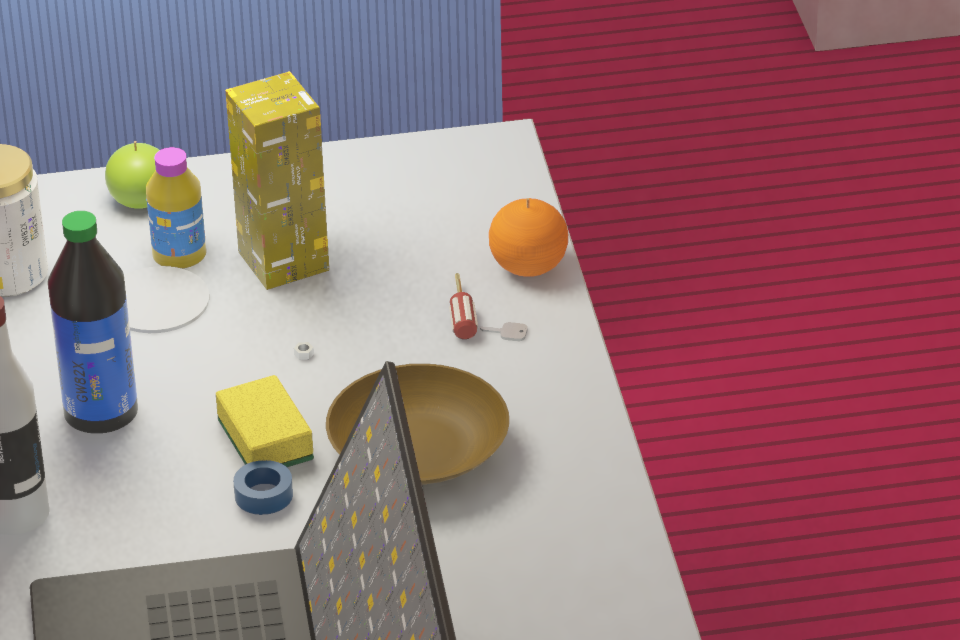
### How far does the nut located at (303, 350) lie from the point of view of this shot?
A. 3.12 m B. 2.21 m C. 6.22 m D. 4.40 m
A.

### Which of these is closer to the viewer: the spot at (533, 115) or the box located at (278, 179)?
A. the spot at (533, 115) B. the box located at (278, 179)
B.

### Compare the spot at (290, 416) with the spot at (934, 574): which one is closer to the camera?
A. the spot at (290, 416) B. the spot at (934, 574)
A.

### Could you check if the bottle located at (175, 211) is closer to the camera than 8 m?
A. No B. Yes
B.

